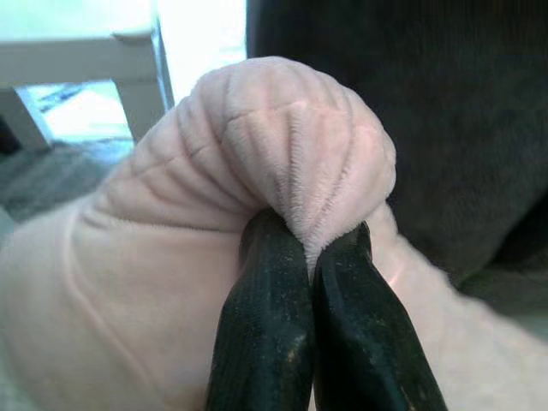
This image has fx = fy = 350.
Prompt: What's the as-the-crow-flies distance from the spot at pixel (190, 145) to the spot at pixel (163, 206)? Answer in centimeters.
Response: ~2.2 centimeters

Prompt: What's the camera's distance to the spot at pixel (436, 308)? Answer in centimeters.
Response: ~13.1 centimeters

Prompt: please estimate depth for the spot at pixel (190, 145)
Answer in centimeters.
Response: ~10.3 centimeters

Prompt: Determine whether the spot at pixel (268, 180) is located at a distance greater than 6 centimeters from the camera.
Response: Yes

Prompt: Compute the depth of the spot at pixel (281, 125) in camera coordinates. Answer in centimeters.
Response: ~8.1 centimeters

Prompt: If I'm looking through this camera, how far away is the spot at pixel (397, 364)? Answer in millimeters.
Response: ~54 millimeters

